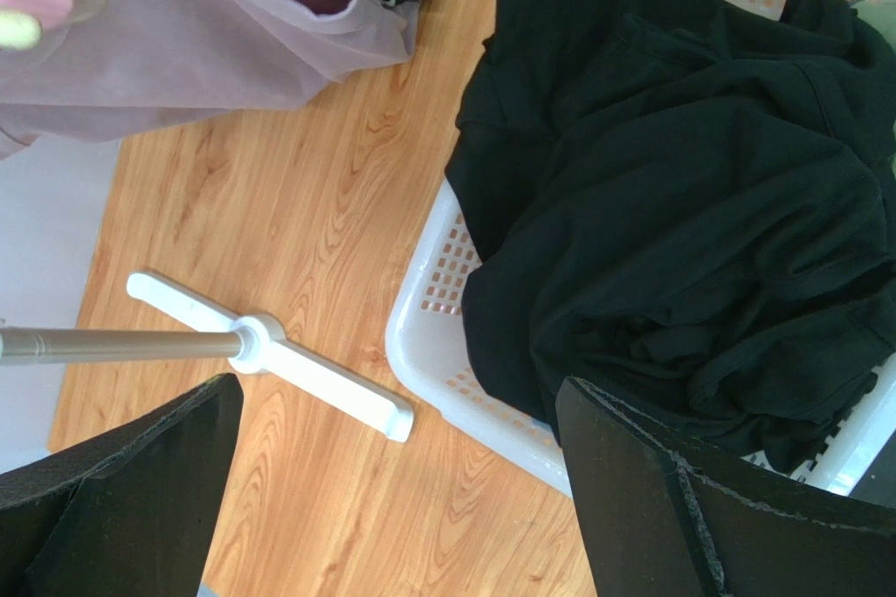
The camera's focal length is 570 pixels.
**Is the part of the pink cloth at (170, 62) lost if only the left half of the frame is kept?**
no

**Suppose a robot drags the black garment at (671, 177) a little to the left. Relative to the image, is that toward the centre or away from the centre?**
toward the centre

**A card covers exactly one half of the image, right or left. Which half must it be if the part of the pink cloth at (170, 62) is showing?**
right

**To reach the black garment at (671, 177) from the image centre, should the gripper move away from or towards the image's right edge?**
towards

